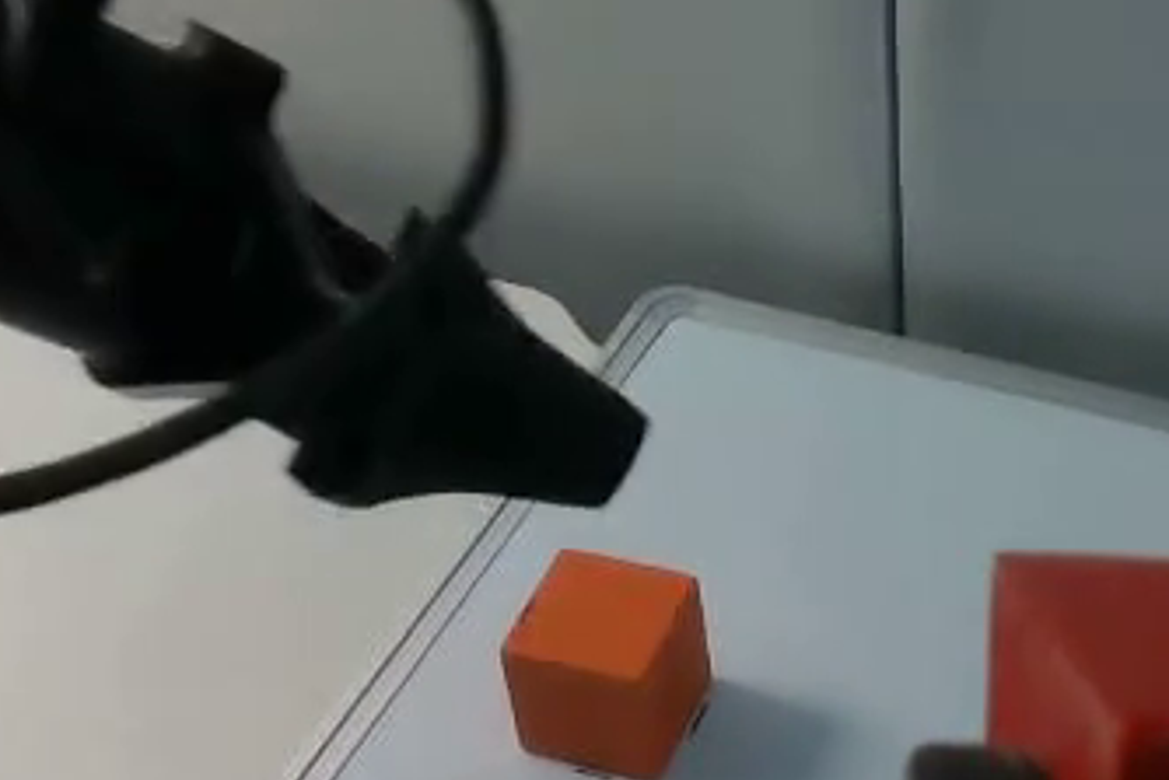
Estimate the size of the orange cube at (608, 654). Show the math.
Physical size ≈ 6.9 cm
Edges: (584, 768), (628, 563)
Apparent size = √((628 − 584)² + (768 − 563)²) = 210 px
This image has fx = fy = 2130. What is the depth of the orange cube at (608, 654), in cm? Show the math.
Distance = focal length × physical size / apparent size = 2130 × 6.9 / 210 = 70.0 cm
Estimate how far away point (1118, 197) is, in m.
0.802
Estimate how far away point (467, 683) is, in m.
0.743
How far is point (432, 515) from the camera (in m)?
0.822
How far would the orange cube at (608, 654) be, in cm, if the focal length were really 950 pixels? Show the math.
Distance = focal length × physical size / apparent size = 950 × 6.9 / 210 = 31.2 cm
